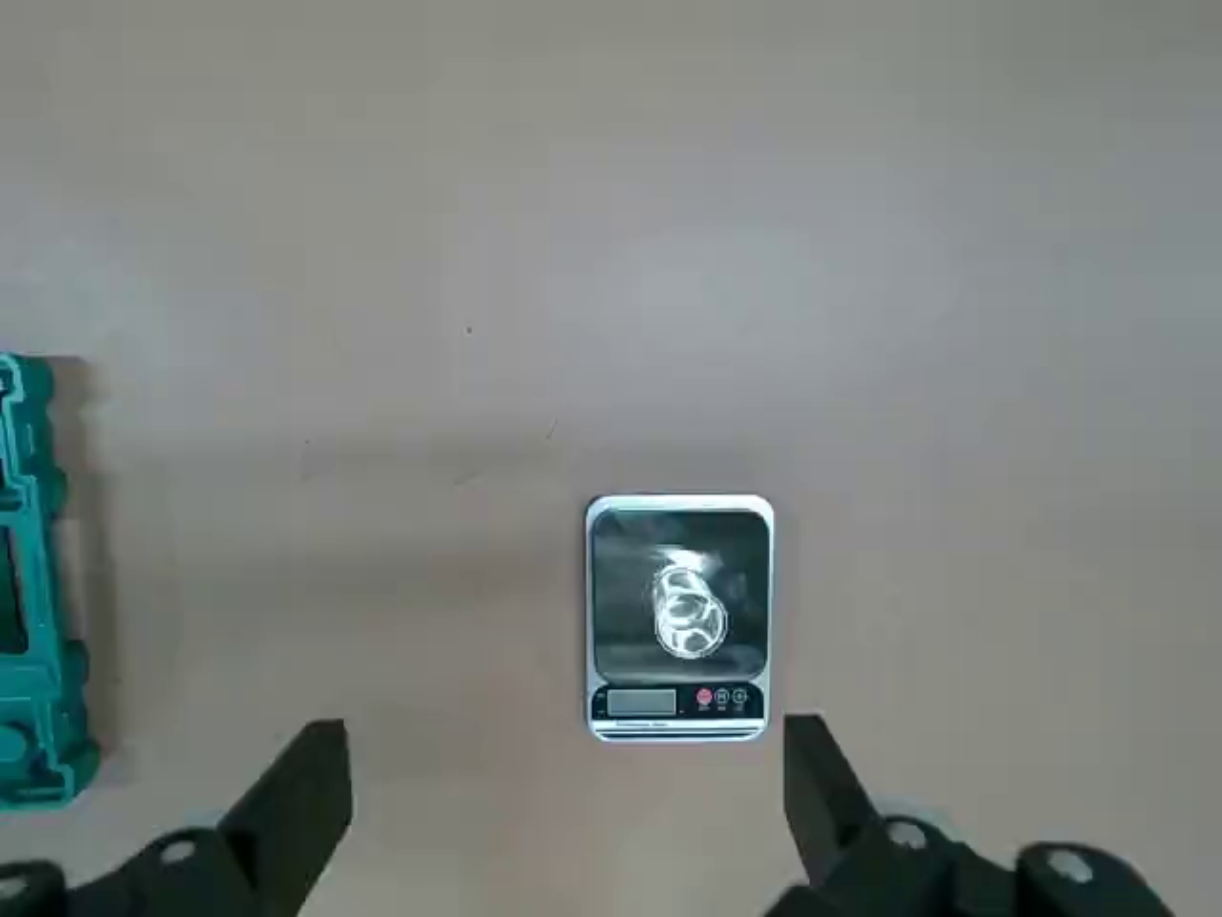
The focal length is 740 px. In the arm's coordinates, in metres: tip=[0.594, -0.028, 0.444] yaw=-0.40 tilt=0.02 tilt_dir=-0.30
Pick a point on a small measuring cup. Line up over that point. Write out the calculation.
Small measuring cup: pixel (684, 606)
Going straight down, the gripper lands at: (591, 469)
Offset right in the picture ~ 0.071 m
Offset up in the picture ~ -0.104 m
Picture right, in the arm's axes = (cos(yaw), sin(yaw)) = (cos(-0.40), sin(-0.40)) = (0.921, -0.389)
Picture up, in the arm's axes = (-sin(yaw), cos(yaw)) = (0.389, 0.921)
Move = offset right * picture right + offset up * picture up = 0.071 * (0.921, -0.389) + (-0.104) * (0.389, 0.921) = (0.025, -0.123) m
New position = tip + move = (0.594, -0.028) + (0.025, -0.123) = (0.619, -0.151) m
Length of the move = sqrt(0.025**2 + (-0.123)**2) = 0.126 m
Already lined up (within 0.02 m)? 0.126 >= 0.02, so no
